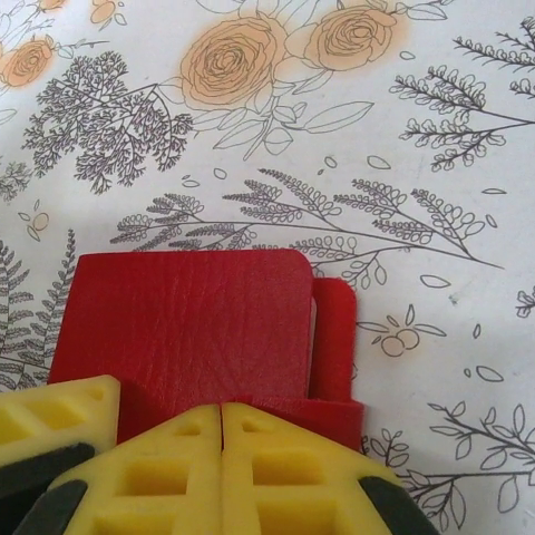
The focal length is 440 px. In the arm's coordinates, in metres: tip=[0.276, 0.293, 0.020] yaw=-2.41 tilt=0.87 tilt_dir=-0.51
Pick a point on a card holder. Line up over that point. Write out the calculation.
Card holder: pixel (191, 318)
Going straight down, the gripper lands at: (237, 432)
Offset right in the image ≈ -0.007 m
Offset up in the image ≈ 0.025 m
Image right, in the arm's axes = (cos(yaw), sin(yaw)) = (cos(-2.41), sin(-2.41)) = (-0.744, -0.668)
Image up, in the arm's axes = (-sin(yaw), cos(yaw)) = (0.668, -0.744)
Move = offset right * image right + offset up * image up = -0.007 * (-0.744, -0.668) + 0.025 * (0.668, -0.744) = (0.022, -0.014) m
New position = tip + move = (0.276, 0.293) + (0.022, -0.014) = (0.298, 0.279) m
Distance to move = sqrt(0.022^2 + (-0.014)^2) = 0.026 m
Lined up before the move (within 0.02 m)? 0.026 >= 0.02, so no
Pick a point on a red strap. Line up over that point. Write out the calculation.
Red strap: pixel (336, 334)
Going straight down, the gripper lands at: (237, 432)
Offset right in the image ≈ 0.025 m
Offset up in the image ≈ 0.019 m
Image right, in the arm's axes = (cos(yaw), sin(yaw)) = (cos(-2.41), sin(-2.41)) = (-0.744, -0.668)
Image up, in the arm's axes = (-sin(yaw), cos(yaw)) = (0.668, -0.744)
Move = offset right * image right + offset up * image up = 0.025 * (-0.744, -0.668) + 0.019 * (0.668, -0.744) = (-0.006, -0.031) m
New position = tip + move = (0.276, 0.293) + (-0.006, -0.031) = (0.270, 0.262) m
Distance to move = sqrt((-0.006)^2 + (-0.031)^2) = 0.032 m
Lined up before the move (within 0.02 m)? 0.032 >= 0.02, so no
